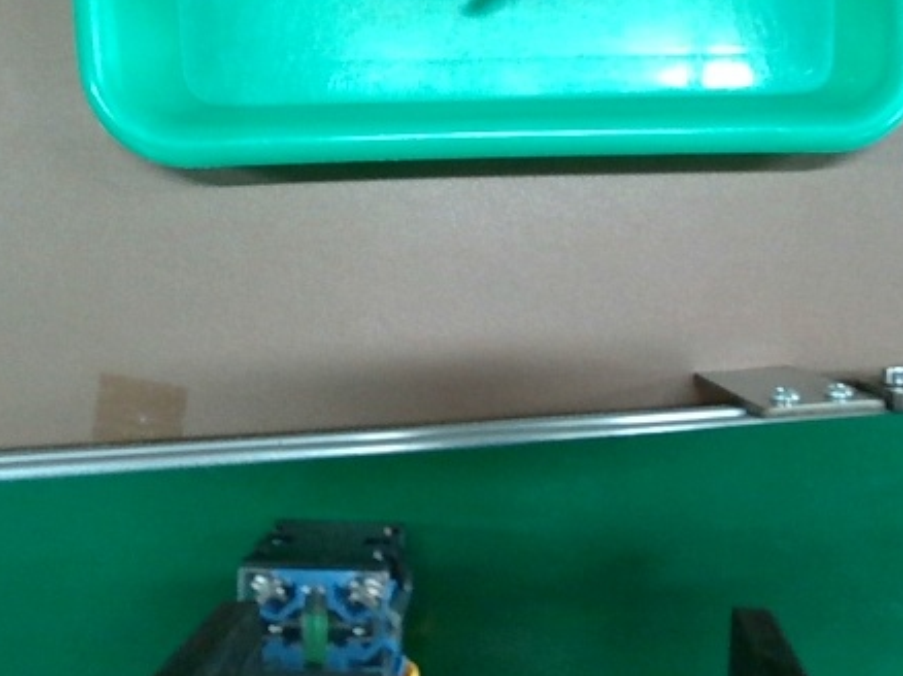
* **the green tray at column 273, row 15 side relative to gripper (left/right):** left
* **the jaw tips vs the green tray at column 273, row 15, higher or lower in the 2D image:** lower
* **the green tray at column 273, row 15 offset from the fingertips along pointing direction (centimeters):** 11
